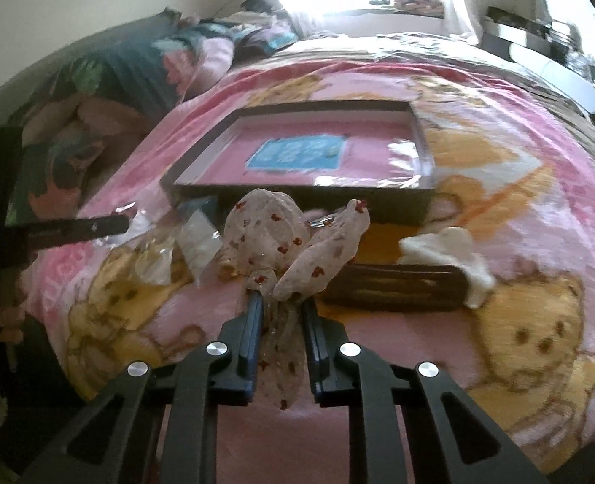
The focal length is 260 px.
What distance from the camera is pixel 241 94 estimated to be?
0.601 m

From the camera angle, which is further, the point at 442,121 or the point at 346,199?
the point at 442,121

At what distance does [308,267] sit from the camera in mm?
108

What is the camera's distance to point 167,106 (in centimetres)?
51.9

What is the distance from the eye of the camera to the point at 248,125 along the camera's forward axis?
42.3 cm

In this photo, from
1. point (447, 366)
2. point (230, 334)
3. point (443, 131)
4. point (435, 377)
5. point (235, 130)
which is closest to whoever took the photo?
point (435, 377)

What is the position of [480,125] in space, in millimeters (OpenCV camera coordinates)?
(311, -191, 322)

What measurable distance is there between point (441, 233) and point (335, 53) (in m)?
1.023

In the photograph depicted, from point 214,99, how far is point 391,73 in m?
0.478

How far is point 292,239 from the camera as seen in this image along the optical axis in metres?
0.126

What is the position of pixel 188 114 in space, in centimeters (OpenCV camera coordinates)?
(-27.0, -31.9, 55.3)

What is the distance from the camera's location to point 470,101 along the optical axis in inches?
15.33

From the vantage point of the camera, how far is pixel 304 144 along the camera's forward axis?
33.6 centimetres

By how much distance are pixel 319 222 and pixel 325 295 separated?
5.5 centimetres

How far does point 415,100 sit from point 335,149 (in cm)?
25.5

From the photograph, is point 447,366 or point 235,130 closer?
point 447,366

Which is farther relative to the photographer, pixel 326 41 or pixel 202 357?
pixel 326 41

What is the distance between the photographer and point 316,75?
58.7cm

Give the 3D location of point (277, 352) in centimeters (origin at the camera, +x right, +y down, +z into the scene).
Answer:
(-0.9, 5.1, 11.1)

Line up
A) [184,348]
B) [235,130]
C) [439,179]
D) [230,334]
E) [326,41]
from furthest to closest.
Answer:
[326,41], [235,130], [439,179], [184,348], [230,334]

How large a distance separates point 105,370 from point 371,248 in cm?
27.1

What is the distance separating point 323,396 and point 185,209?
0.235 metres

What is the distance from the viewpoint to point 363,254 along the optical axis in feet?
0.681
